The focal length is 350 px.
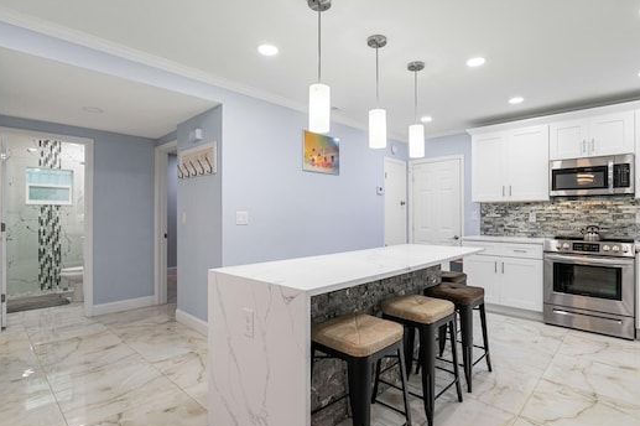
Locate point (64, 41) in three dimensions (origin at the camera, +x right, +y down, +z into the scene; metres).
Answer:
(-1.78, -1.20, 2.69)

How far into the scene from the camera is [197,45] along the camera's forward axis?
2818mm

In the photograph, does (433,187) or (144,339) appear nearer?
(144,339)

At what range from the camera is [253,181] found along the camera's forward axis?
3.65m

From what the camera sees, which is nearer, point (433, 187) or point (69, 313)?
point (69, 313)

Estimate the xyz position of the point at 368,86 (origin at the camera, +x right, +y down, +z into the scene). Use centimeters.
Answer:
(49, -125, 352)

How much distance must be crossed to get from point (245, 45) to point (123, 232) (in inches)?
126

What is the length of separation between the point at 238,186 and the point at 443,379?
2508mm

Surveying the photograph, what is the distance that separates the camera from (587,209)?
4.01 meters

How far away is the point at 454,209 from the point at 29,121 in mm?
5405

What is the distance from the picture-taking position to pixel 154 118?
4.03m

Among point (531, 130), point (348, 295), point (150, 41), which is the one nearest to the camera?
point (348, 295)

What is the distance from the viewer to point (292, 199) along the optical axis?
3.98 meters

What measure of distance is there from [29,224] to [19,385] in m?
3.96

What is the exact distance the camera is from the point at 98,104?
359 centimetres

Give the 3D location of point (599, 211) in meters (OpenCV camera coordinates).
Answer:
(3.32, -0.02, 3.91)

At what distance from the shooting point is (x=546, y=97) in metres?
3.74

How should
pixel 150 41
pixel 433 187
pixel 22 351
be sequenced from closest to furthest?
1. pixel 150 41
2. pixel 22 351
3. pixel 433 187

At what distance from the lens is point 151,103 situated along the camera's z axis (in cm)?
351

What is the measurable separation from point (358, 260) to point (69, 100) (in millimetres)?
3155

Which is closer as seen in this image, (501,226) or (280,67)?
(280,67)

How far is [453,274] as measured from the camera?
9.99 feet

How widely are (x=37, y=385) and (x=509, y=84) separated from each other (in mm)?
4738
